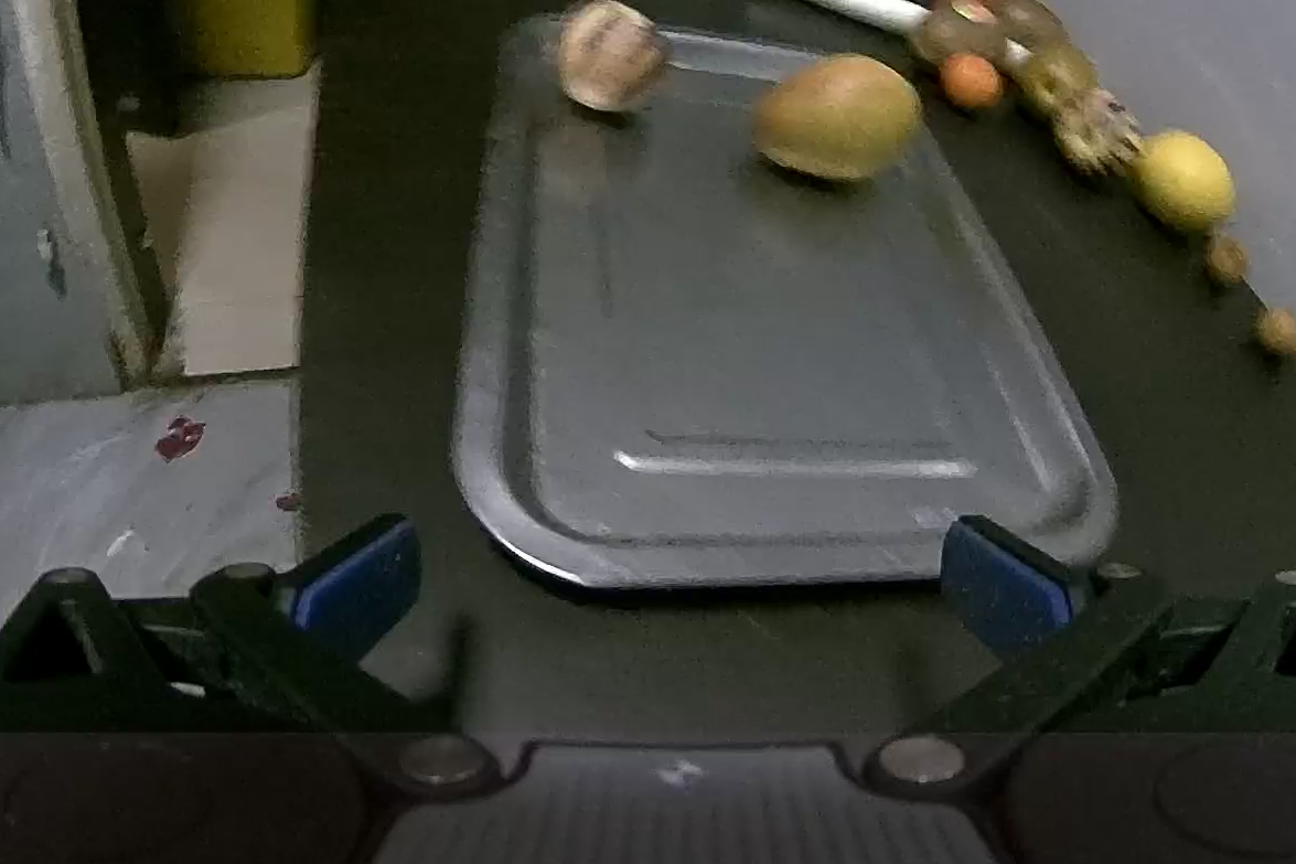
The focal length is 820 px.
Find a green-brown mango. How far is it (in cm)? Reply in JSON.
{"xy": [837, 117], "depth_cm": 32.0}
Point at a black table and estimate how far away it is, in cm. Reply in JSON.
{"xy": [386, 221], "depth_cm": 27.7}
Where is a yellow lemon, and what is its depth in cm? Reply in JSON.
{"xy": [1187, 180], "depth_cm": 37.9}
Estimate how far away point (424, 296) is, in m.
0.256
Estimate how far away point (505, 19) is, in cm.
40.3
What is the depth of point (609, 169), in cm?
32.4
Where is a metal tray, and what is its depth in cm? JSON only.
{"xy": [763, 354], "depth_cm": 27.0}
